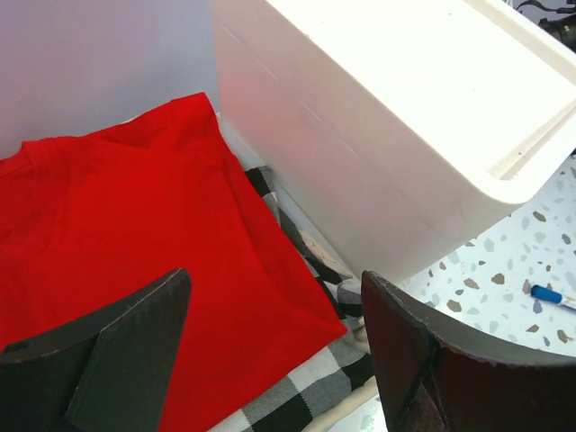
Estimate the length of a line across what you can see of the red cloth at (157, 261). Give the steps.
Physical size ≈ 20.8 cm
Edge pixels: (40, 332), (260, 199)
Size in pixels = √((260 - 40)² + (332 - 199)²) = 257 px
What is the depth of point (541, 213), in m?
0.51
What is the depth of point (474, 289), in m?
0.45
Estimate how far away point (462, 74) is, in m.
0.26
